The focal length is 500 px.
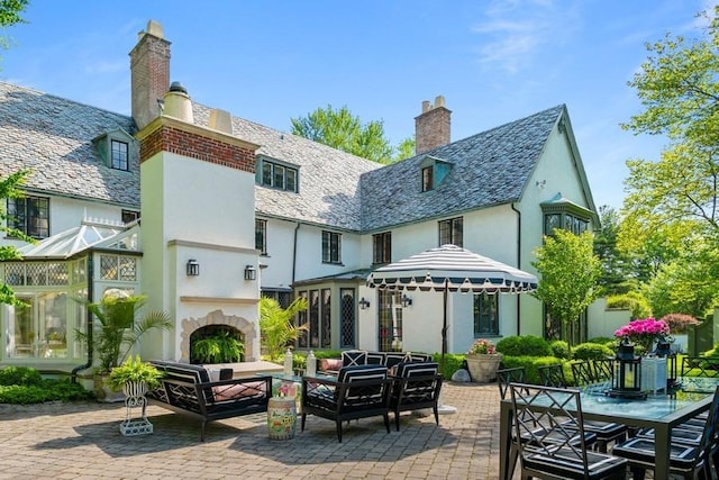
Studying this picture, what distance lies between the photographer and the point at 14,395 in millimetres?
9500

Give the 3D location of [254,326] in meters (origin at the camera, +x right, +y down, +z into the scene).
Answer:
(-2.56, 2.11, 12.12)

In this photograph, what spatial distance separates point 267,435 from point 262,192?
1249cm

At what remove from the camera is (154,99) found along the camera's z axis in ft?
59.2

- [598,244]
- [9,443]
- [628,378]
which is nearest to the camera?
[628,378]

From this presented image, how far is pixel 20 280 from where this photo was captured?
37.8 ft

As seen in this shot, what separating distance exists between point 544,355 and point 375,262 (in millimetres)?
8575

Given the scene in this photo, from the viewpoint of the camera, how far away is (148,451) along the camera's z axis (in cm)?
663

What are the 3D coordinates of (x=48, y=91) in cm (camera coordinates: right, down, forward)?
(-1101, -526, 1762)

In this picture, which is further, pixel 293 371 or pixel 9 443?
pixel 293 371

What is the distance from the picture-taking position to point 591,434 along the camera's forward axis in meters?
5.11

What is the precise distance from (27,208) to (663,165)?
57.5ft

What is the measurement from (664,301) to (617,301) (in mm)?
12719

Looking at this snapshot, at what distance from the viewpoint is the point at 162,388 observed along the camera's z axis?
822 centimetres

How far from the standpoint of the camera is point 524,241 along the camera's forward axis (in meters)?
16.4

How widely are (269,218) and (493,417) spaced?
1147 cm

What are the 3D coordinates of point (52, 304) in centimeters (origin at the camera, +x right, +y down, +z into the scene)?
(-719, 150, 1163)

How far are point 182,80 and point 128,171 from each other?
188 inches

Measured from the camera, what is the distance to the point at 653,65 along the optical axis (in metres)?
13.5

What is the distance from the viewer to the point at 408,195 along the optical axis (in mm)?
20844

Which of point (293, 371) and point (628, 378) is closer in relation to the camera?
point (628, 378)

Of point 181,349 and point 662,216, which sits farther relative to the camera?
point 662,216

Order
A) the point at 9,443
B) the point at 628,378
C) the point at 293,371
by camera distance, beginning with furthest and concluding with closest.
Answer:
the point at 293,371
the point at 9,443
the point at 628,378
